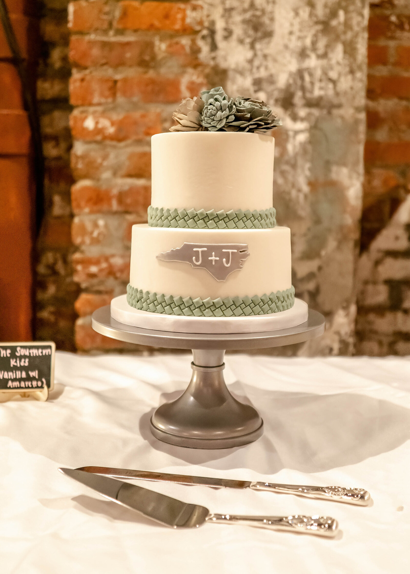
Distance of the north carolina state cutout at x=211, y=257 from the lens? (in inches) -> 37.1
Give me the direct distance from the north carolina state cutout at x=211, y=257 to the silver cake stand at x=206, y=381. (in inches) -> 7.8
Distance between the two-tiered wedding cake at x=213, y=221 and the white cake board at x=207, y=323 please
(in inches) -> 5.3
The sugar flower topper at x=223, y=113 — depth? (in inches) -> 38.2
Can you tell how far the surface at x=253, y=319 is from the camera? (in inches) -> 36.7
